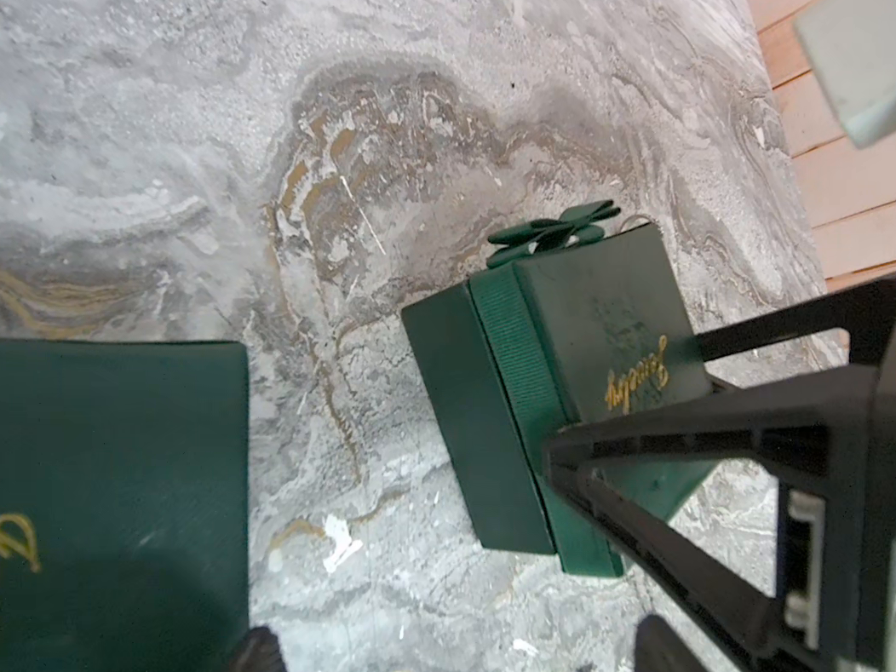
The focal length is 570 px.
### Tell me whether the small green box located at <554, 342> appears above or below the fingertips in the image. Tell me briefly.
In the image, the small green box located at <554, 342> is above the fingertips.

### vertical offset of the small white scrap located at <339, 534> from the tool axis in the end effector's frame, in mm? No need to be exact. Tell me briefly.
Shift 34 mm down.

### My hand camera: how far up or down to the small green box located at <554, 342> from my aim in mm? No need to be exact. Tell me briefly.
Approximately 11 mm up.

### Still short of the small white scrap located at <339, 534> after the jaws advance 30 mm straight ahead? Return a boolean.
True

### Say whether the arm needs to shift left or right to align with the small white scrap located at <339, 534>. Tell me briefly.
My answer: left.

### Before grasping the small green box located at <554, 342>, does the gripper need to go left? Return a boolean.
False

